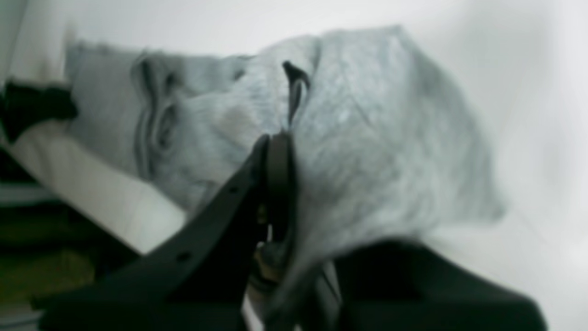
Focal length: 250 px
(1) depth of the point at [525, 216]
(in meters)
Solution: 0.154 meters
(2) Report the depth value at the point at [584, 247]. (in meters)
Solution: 0.142 meters
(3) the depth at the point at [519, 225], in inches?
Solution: 6.1 inches
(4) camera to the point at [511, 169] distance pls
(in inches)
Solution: 6.2 inches
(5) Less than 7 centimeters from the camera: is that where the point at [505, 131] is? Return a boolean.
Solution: False
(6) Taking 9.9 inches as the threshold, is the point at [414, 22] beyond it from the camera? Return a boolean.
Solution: False
